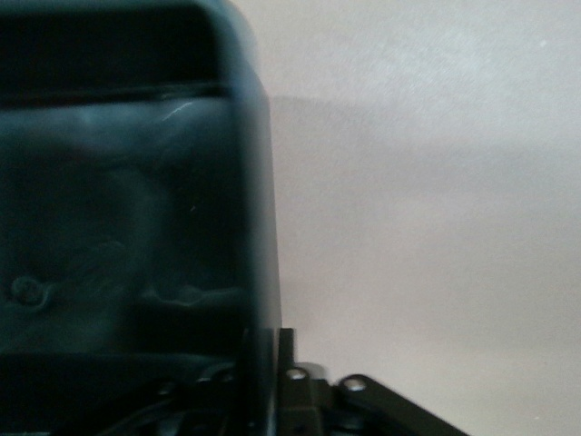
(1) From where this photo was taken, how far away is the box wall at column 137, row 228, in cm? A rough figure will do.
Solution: 19 centimetres
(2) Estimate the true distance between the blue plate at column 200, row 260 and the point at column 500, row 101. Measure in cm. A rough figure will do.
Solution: no blue plate in this image
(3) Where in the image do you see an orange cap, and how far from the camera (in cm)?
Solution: no orange cap in this image
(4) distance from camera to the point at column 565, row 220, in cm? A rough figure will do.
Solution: 25 centimetres
